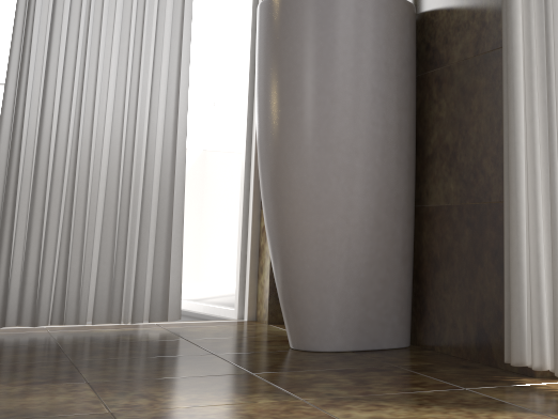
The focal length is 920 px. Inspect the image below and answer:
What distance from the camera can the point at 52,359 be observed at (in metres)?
2.39

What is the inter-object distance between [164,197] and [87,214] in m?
0.23

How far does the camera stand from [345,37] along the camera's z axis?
237cm

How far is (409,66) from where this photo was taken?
2475mm

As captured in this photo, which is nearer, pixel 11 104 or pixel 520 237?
pixel 520 237

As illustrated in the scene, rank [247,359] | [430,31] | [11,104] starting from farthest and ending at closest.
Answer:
[11,104] → [430,31] → [247,359]

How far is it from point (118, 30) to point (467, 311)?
1462 mm

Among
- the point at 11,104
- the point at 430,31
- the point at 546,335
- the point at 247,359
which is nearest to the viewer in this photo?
the point at 546,335

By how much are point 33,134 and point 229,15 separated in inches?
39.7

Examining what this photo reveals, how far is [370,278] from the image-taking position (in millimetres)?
2458

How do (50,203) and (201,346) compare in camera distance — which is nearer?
(201,346)

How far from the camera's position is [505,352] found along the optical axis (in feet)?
6.70

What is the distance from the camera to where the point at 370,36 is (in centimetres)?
239

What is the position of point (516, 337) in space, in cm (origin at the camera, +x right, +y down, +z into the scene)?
(49, 26, 199)

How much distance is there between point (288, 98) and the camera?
7.95 ft

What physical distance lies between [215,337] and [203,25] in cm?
149

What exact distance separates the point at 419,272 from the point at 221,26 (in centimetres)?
153

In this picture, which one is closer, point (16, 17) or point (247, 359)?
point (247, 359)

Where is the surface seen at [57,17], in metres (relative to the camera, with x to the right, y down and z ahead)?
(-0.70, -0.59, 2.94)

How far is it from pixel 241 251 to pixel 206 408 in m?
1.64

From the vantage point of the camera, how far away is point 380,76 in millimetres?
2399

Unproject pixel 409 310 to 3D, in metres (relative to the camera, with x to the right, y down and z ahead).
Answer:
(0.35, 0.26, 2.56)

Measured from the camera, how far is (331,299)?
8.04 ft
